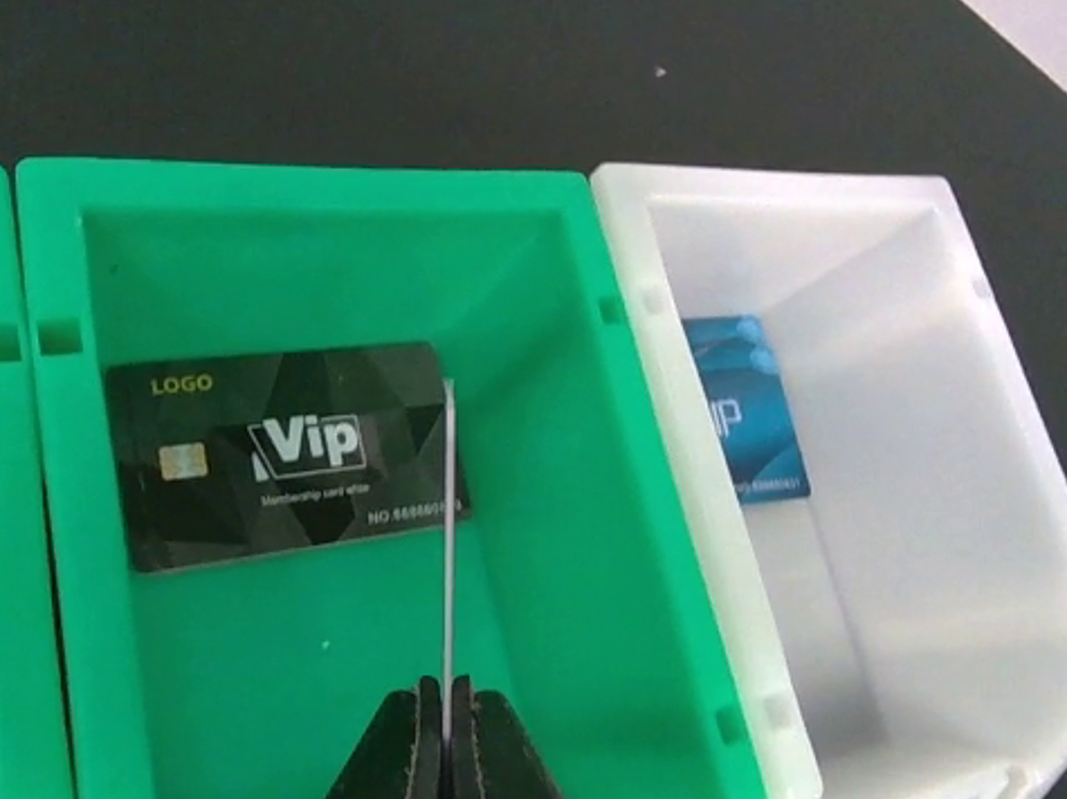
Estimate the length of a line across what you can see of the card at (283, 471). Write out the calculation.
Physical size ≈ 5.3 cm
Endpoints: (270, 355), (292, 549)
Size in pixels = sqrt((292 - 270)^2 + (549 - 355)^2) = 195 px
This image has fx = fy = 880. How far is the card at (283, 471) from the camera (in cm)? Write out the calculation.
Depth = focal length * physical size / size in pixels = 880 * 5.3 / 195 = 23.9 cm
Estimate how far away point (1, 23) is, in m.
0.253
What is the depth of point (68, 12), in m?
0.262
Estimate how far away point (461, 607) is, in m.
0.238
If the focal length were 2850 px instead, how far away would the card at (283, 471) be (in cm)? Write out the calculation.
Depth = focal length * physical size / size in pixels = 2850 * 5.3 / 195 = 77.5 cm
